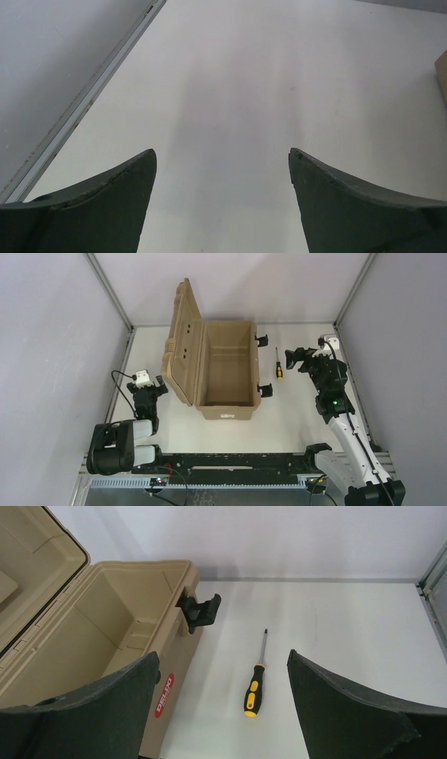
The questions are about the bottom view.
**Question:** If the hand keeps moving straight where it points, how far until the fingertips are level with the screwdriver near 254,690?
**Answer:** 0.093 m or so.

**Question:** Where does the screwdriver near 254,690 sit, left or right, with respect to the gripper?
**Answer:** Going by the photo, right.

